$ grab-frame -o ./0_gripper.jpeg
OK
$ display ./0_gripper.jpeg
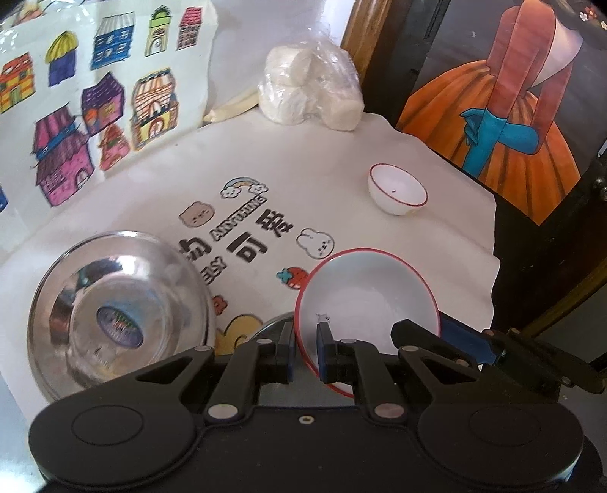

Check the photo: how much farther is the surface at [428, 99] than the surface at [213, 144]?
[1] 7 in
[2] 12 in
2
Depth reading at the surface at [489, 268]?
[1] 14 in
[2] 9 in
1
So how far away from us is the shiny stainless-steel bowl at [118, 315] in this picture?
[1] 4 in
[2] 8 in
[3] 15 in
2
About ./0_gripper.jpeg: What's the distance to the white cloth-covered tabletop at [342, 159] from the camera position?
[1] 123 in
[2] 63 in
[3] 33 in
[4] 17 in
4
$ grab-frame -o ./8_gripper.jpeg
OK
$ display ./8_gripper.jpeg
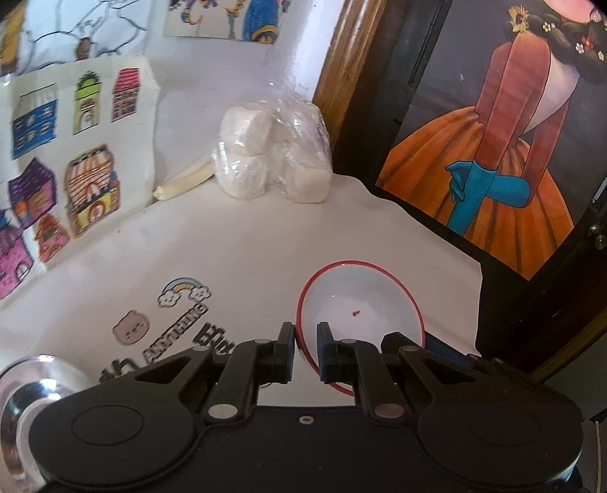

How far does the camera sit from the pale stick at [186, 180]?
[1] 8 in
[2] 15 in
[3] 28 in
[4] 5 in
2
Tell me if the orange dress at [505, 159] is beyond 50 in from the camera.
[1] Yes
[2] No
2
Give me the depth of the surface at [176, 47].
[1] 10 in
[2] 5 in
1
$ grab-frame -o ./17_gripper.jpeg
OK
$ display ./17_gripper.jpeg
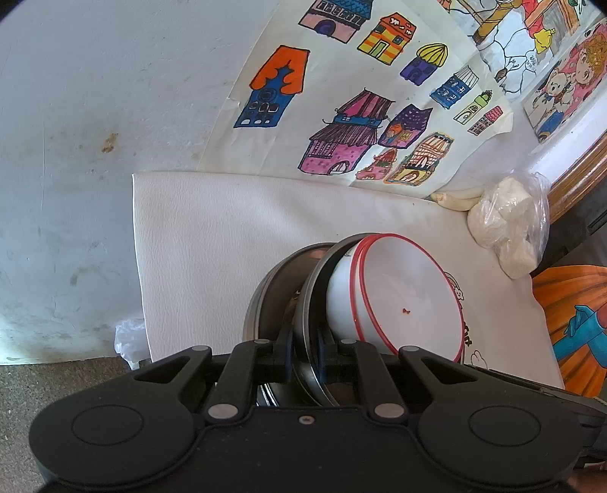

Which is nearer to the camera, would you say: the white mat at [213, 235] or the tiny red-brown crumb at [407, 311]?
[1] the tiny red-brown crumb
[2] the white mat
1
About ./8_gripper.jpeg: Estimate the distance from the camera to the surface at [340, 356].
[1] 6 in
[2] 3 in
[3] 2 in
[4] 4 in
4
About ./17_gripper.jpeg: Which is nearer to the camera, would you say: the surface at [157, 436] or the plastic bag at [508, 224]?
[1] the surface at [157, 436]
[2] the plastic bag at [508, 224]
1
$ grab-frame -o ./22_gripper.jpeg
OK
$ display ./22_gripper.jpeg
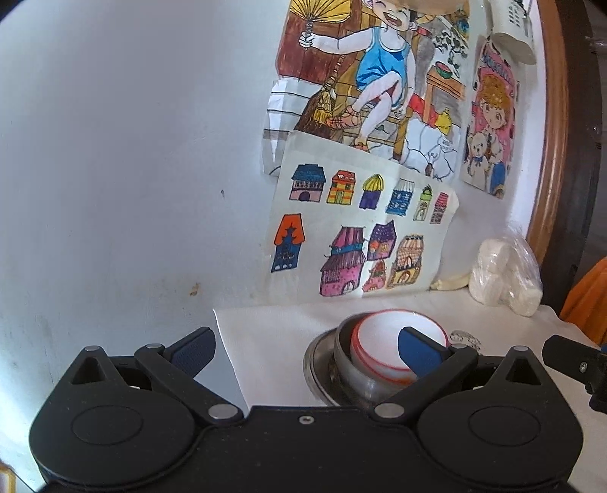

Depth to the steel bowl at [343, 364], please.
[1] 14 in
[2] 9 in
2
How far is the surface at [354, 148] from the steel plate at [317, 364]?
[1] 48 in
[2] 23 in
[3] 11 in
3
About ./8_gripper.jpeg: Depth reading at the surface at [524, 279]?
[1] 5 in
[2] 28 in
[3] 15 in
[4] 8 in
2
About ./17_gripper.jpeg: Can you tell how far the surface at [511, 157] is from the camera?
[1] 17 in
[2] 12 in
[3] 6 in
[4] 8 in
1
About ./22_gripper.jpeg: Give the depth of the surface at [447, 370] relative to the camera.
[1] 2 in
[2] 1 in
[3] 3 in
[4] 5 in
3
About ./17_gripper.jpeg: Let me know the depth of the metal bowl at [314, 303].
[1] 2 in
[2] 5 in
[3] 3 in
2
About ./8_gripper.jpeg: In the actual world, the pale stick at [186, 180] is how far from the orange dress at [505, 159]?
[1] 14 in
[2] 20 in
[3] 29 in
3
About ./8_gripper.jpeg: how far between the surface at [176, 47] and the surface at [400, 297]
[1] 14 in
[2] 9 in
1
